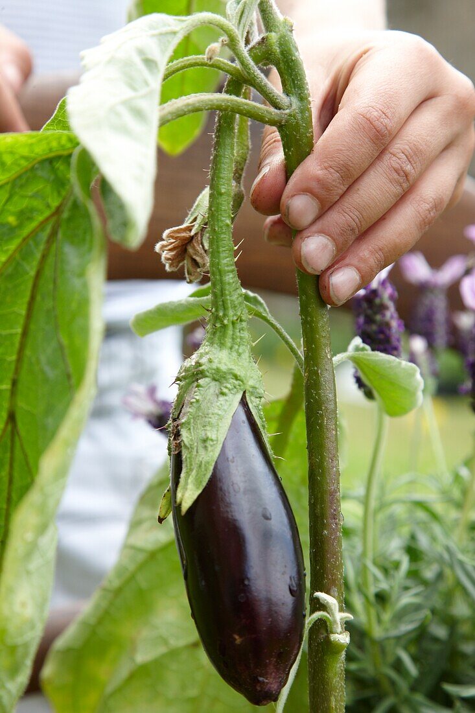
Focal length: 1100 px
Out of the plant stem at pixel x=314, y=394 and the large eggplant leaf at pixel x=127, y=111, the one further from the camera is the plant stem.
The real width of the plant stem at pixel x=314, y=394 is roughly 1cm.
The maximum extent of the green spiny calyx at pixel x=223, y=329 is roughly 15cm.
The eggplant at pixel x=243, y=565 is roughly 4cm across.
